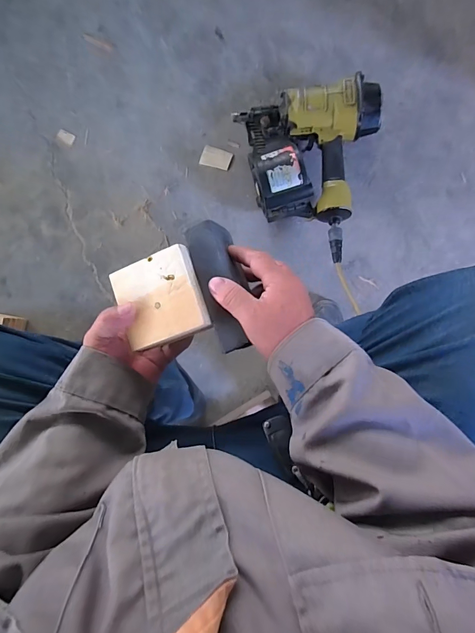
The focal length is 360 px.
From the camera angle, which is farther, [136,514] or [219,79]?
[219,79]

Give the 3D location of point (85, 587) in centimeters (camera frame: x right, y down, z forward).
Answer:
(-9.2, 16.5, 21.9)

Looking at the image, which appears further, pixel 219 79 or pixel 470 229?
pixel 219 79

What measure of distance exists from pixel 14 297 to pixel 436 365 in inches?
36.35

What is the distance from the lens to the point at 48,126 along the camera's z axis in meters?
0.933

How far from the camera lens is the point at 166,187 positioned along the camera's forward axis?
0.868m

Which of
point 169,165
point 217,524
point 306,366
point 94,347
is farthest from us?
point 169,165

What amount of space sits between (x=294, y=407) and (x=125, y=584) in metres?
0.193

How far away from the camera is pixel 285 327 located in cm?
33.9

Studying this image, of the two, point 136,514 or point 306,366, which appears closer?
point 136,514

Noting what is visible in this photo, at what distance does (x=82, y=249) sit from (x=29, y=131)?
1.180 feet

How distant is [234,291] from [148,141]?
70.1cm

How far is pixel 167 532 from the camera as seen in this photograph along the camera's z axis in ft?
0.777

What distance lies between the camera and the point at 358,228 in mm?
812

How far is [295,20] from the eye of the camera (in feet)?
2.877

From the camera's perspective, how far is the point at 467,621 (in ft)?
0.524

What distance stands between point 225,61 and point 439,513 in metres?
1.009

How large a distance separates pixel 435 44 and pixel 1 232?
1.130 m

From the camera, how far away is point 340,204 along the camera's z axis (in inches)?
28.98

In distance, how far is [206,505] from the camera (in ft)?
0.788

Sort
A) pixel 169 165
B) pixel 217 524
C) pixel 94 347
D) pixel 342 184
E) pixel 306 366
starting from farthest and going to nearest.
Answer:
pixel 169 165 → pixel 342 184 → pixel 94 347 → pixel 306 366 → pixel 217 524

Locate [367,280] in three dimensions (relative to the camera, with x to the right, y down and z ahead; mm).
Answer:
(285, -80, 791)

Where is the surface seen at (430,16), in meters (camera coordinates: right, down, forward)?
(0.447, -0.695, 0.834)
